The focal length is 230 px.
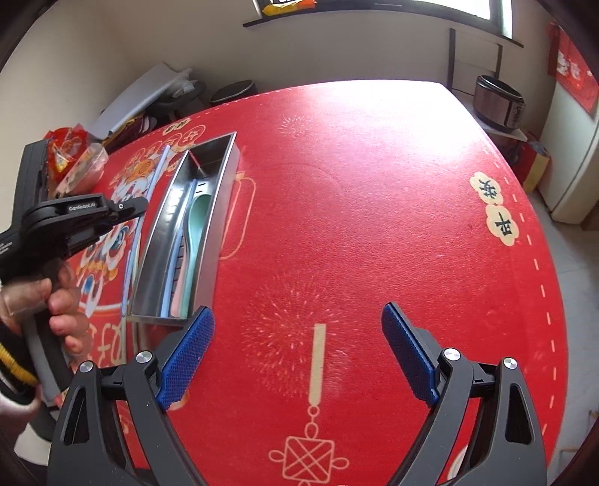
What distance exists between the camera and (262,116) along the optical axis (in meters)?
0.404

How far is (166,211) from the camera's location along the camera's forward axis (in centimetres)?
27.4

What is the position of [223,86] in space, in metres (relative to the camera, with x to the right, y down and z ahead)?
(-0.405, -0.912, 1.027)

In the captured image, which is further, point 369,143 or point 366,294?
point 369,143

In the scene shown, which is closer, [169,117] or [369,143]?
[369,143]

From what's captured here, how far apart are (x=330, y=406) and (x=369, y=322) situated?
0.257 ft

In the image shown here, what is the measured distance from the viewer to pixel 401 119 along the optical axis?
1.018ft

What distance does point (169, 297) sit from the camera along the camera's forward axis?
0.787 ft

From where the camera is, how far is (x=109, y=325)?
9.42 inches

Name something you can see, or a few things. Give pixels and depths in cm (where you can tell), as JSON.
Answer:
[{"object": "tray", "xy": [160, 239], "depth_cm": 25.8}, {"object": "chopstick", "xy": [155, 175]}, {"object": "red printed mat", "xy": [374, 209], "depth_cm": 23.5}, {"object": "rice cooker", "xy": [499, 104]}]

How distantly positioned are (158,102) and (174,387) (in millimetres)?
1256

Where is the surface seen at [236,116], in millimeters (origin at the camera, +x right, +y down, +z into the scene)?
(-130, -291, 438)

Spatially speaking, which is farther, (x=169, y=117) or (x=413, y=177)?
(x=169, y=117)

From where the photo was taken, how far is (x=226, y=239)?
0.857ft

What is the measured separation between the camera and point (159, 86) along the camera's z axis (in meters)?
0.824

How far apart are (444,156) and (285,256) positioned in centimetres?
25.3

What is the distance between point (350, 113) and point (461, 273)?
0.315m

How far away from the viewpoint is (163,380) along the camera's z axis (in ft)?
0.204
